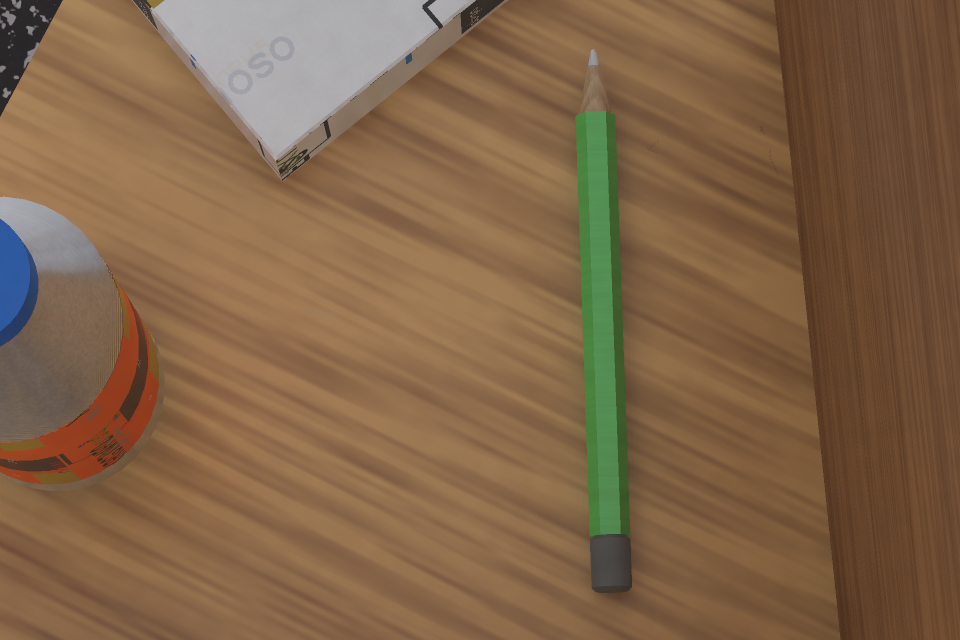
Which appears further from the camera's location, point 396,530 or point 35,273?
point 396,530

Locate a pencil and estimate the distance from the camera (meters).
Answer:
[603, 338], 0.864 meters

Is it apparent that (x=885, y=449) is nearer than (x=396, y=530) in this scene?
Yes

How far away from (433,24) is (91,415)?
14.8 centimetres

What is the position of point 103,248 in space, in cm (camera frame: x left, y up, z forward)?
(9.9, 1.9, 88.0)

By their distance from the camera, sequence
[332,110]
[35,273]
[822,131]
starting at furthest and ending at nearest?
[332,110] → [822,131] → [35,273]

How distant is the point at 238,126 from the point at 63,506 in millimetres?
110

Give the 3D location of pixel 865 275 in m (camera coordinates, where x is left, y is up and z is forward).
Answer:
(-0.086, 0.010, 0.742)

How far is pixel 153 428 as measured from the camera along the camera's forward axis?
0.869 m

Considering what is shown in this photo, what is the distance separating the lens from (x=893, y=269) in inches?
27.30

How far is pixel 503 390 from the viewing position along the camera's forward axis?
2.862 feet

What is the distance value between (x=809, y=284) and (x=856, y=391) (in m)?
0.088

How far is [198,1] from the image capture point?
0.863 meters

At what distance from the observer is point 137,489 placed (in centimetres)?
86.9

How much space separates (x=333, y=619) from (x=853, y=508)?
144mm

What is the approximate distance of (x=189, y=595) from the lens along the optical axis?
0.864 m

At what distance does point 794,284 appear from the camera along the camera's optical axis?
87.6 centimetres

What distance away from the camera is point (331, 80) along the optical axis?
2.818ft
